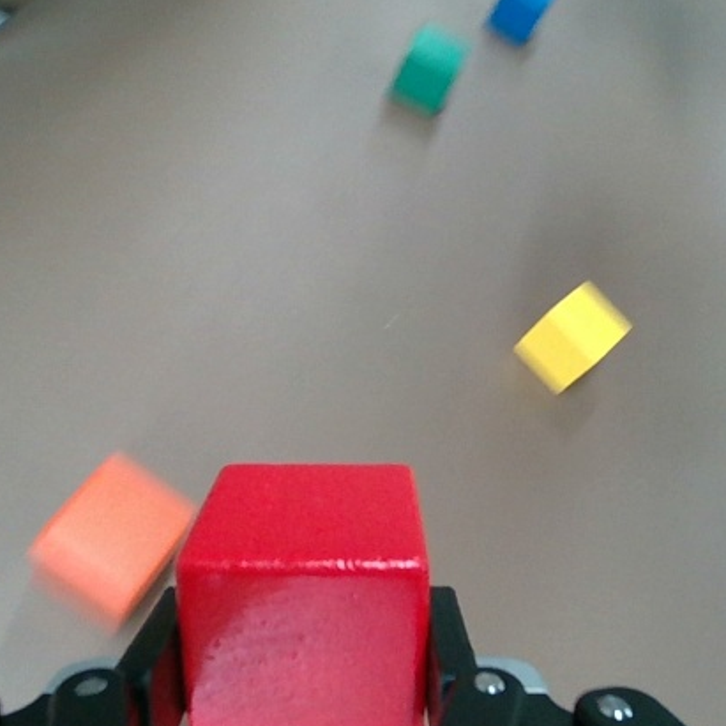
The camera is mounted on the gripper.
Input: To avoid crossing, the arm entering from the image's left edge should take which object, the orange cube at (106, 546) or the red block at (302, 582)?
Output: the orange cube
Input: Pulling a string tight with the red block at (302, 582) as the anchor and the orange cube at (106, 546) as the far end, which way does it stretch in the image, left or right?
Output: left
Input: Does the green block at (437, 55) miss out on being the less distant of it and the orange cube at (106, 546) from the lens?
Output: yes
